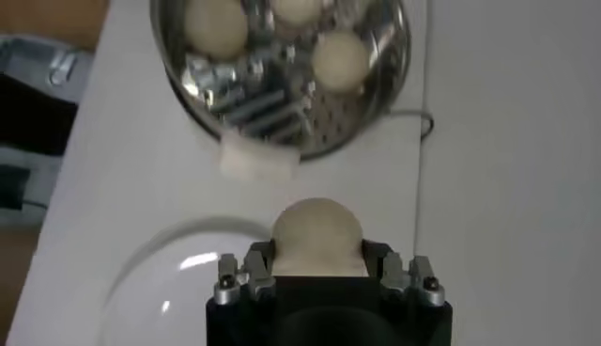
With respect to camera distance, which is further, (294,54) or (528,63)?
(528,63)

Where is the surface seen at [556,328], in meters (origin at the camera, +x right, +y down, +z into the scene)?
(0.505, 0.308, 0.611)

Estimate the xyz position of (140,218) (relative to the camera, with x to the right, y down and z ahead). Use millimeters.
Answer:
(-252, 68, 471)

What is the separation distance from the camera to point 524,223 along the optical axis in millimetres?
634

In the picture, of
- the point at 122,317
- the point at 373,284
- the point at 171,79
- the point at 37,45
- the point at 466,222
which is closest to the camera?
the point at 373,284

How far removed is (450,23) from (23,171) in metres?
1.181

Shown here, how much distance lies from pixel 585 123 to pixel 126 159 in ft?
3.198

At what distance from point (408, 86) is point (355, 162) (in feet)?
0.665

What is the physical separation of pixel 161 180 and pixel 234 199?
0.385 ft

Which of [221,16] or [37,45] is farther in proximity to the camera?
[37,45]

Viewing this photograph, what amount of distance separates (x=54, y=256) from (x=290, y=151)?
382 millimetres

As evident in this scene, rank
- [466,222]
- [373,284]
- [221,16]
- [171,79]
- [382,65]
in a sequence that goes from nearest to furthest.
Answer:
[373,284]
[171,79]
[221,16]
[382,65]
[466,222]

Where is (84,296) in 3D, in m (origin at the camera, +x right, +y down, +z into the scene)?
(-0.314, 0.175, 0.437)

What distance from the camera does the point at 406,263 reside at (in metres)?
0.552

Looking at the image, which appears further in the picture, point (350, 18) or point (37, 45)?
point (37, 45)

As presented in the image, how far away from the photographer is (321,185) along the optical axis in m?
0.545

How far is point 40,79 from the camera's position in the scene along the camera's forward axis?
0.964 meters

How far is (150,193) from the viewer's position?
480 mm

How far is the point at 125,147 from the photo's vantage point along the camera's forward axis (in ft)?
1.587

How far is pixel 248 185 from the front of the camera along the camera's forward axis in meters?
0.516

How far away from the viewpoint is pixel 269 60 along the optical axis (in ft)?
1.317

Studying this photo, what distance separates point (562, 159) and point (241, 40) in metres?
0.736

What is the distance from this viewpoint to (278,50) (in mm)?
407
